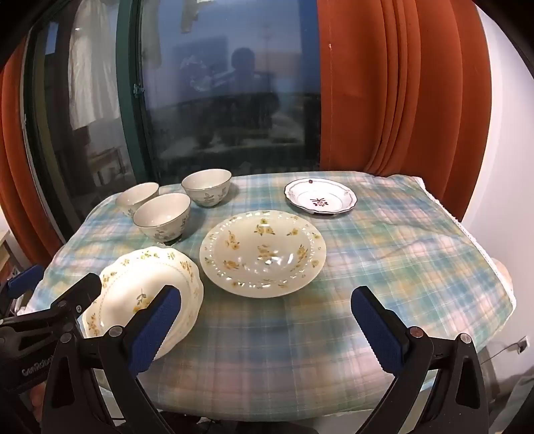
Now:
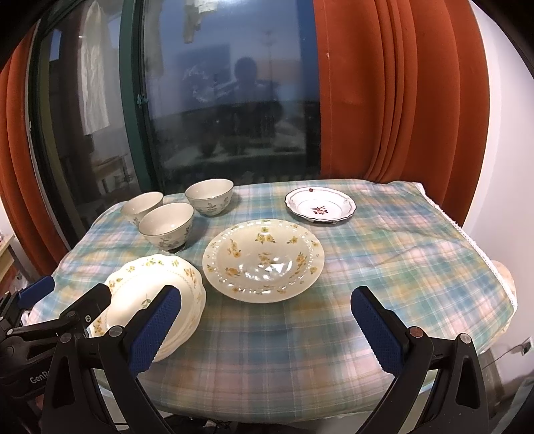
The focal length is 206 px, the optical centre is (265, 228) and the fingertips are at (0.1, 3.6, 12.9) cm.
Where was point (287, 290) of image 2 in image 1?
[288, 284]
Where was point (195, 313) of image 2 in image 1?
[192, 309]
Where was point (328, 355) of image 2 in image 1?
[330, 352]
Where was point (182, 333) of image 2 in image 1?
[179, 329]
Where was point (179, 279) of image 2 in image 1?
[175, 273]
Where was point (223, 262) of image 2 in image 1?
[221, 254]
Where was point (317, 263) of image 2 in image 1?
[319, 256]
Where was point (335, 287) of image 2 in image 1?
[337, 282]
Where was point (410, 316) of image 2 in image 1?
[412, 312]
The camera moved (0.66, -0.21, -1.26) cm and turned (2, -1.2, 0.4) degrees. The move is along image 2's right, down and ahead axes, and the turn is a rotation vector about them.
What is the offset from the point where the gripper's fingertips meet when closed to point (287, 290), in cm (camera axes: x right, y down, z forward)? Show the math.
In image 1: (288, 284)
Lens distortion: small
Corrected for the turn = (288, 284) rotated by (-2, 1.2, -0.4) degrees = (293, 292)
Parallax in x = 293 − 287 = 6 px, too small to triangulate
Depth by eye ≈ 27.4 cm
Right of the camera ≈ 3.0 cm
Down from the camera ≈ 8.5 cm
Offset = (right, down, depth) − fingertips = (3.0, 8.5, 27.4) − (0.1, 3.6, 12.9) = (2.9, 4.9, 14.5) cm
Between the fingers? no
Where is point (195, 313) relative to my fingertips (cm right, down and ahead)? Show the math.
In image 1: (192, 309)
Lens distortion: too large to triangulate
Depth by eye ≈ 25.1 cm
Right of the camera ≈ -9.5 cm
Down from the camera ≈ 11.5 cm
Offset = (right, down, depth) − fingertips = (-9.5, 11.5, 25.1) − (0.1, 3.6, 12.9) = (-9.6, 7.9, 12.2) cm
Between the fingers? no
